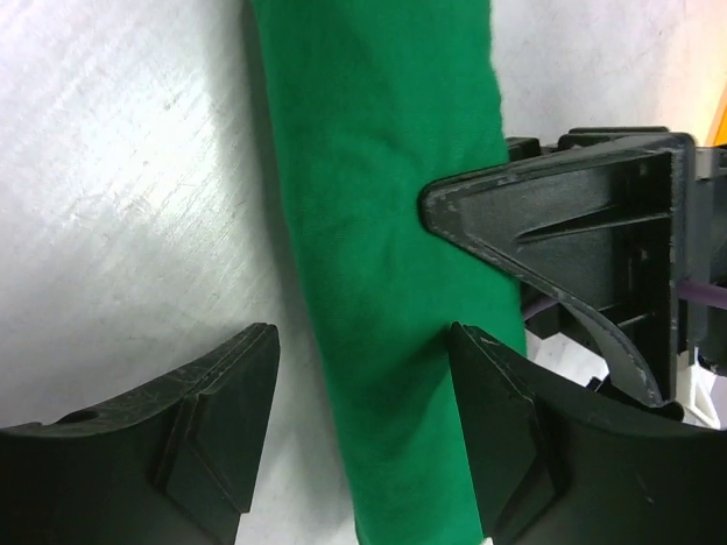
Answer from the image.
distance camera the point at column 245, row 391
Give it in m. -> about 0.120 metres
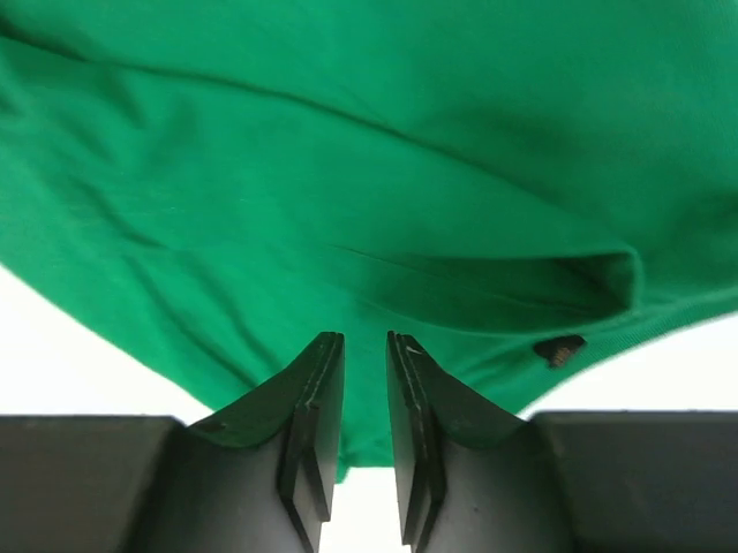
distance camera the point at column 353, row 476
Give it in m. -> about 0.259 metres
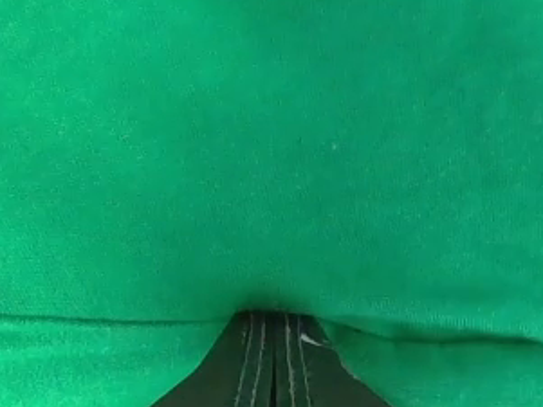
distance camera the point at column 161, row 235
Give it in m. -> about 0.124 metres
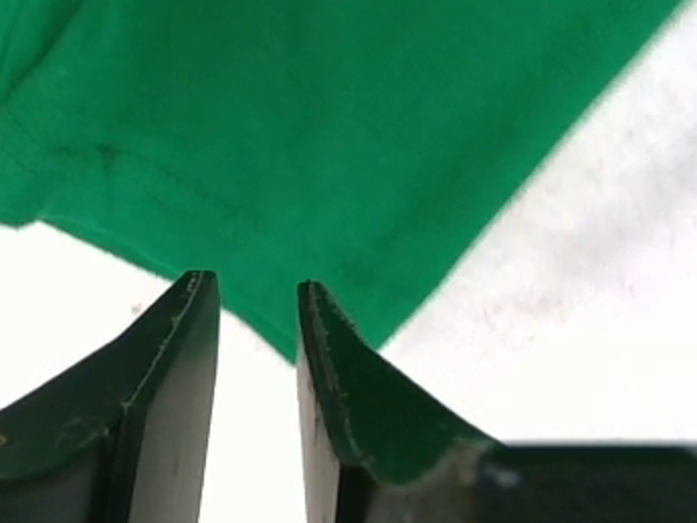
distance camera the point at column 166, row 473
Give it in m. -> about 0.095 metres
